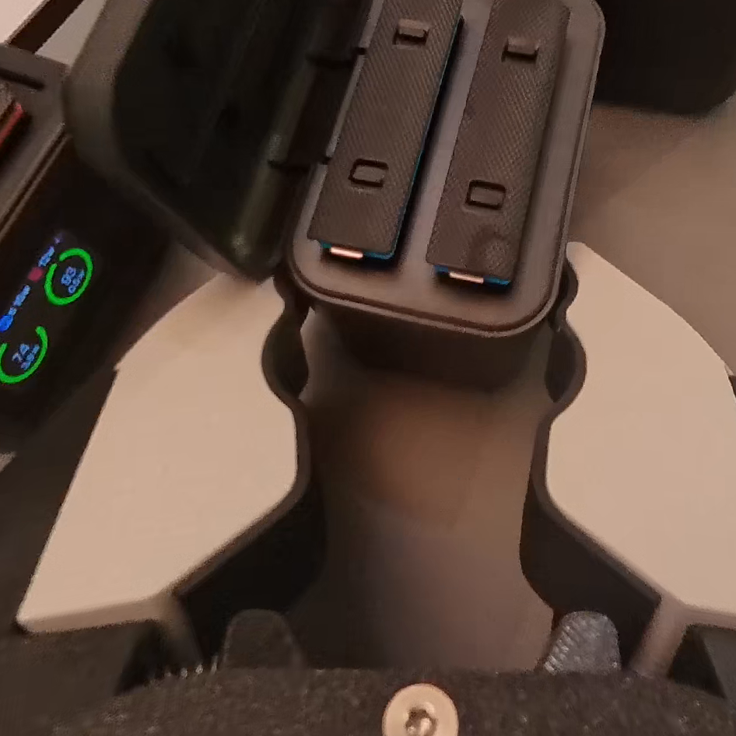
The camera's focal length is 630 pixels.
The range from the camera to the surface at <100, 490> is 78 mm.
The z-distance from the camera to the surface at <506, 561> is 139 mm.
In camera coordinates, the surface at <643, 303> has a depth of 101 mm.
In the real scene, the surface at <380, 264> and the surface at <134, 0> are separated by 51 mm, point to point.
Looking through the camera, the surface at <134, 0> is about 76 mm away.
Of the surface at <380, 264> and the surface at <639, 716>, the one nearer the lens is the surface at <639, 716>.
